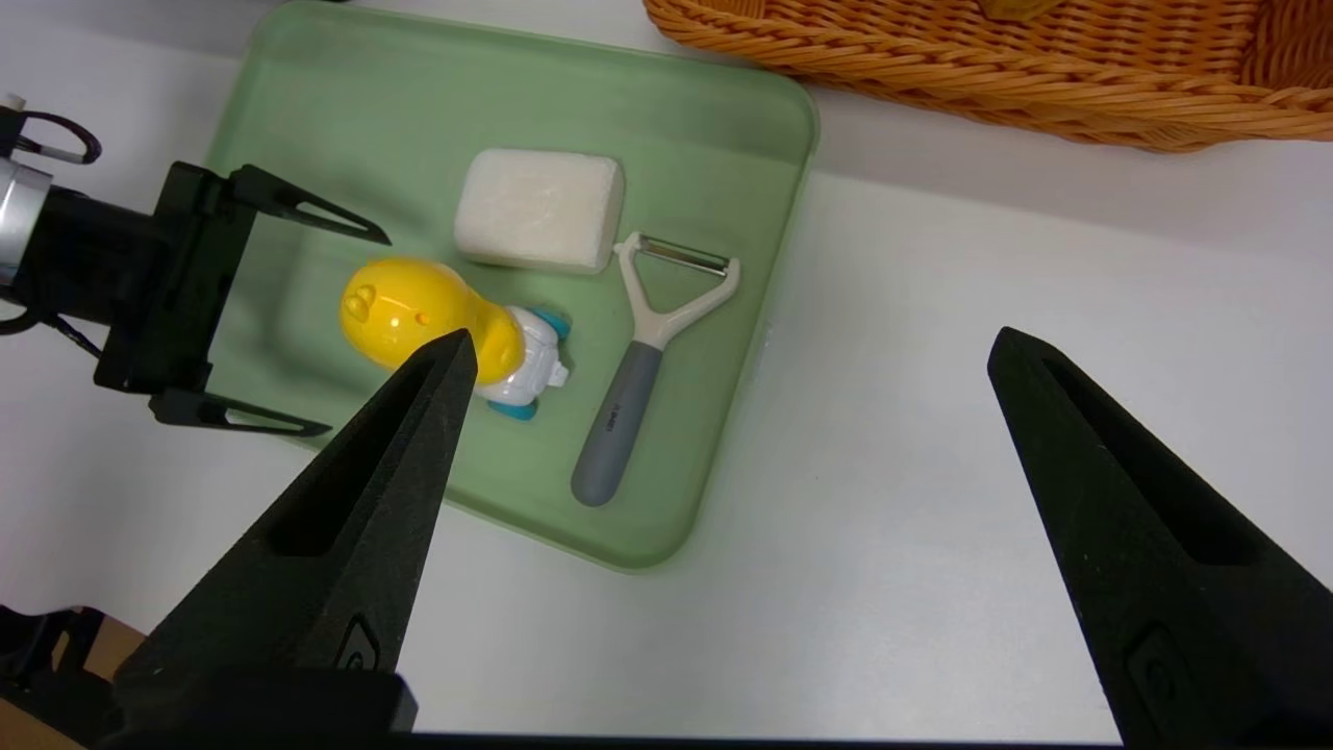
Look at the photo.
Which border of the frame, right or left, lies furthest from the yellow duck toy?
right
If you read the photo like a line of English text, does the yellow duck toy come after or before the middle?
before
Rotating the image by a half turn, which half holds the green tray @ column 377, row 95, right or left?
right
